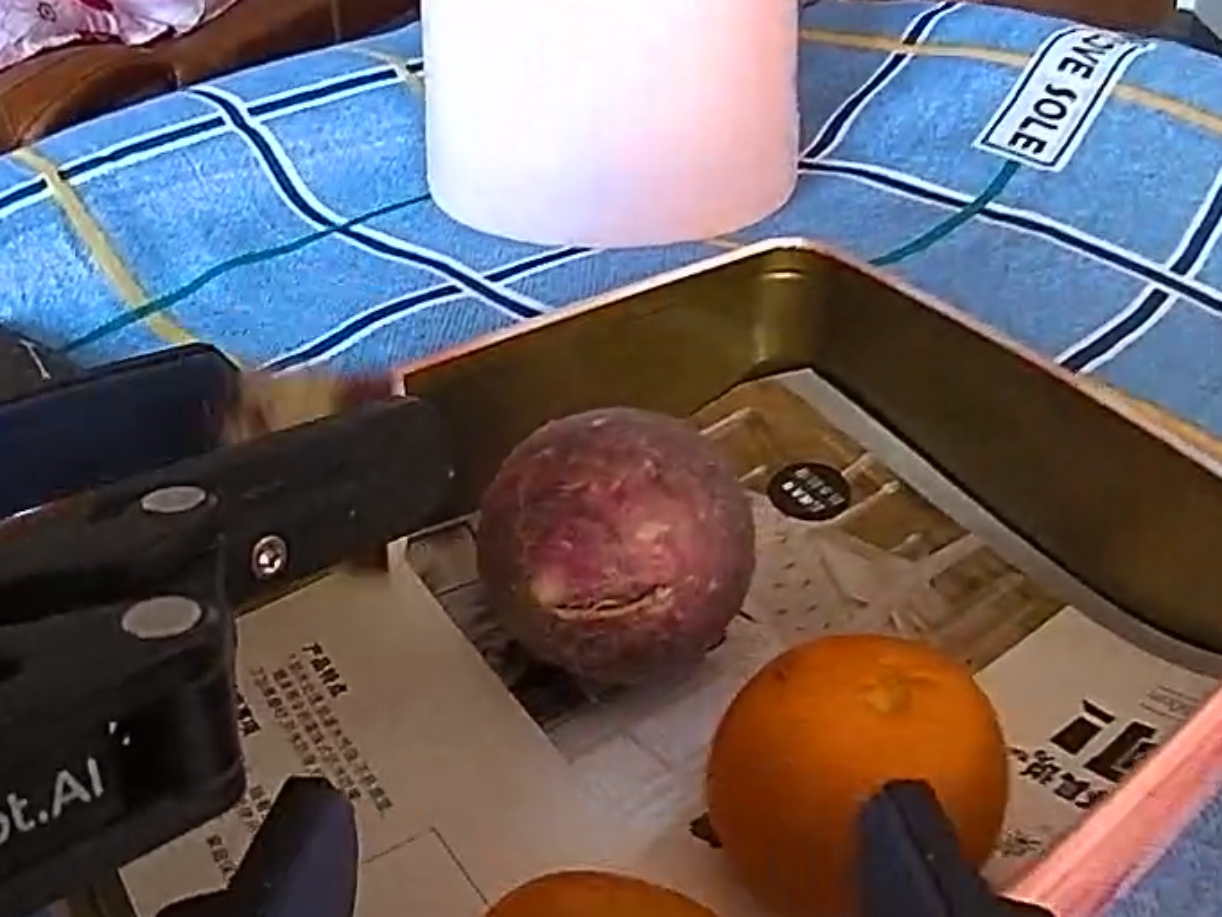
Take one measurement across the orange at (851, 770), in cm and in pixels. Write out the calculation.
Actual size ~ 4.5 cm
Endpoints: (715, 832), (993, 707)
Size in pixels = sqrt((993 - 715)**2 + (832 - 707)**2) = 305 px
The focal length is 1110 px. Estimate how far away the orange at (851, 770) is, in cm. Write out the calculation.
Distance from the camera = focal length * actual size / size in pixels = 1110 * 4.5 / 305 = 16.4 cm
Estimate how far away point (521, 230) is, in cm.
36.0
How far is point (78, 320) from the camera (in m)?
0.33
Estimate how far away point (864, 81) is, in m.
0.42
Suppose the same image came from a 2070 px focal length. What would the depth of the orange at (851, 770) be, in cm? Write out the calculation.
Distance from the camera = focal length * actual size / size in pixels = 2070 * 4.5 / 305 = 30.5 cm
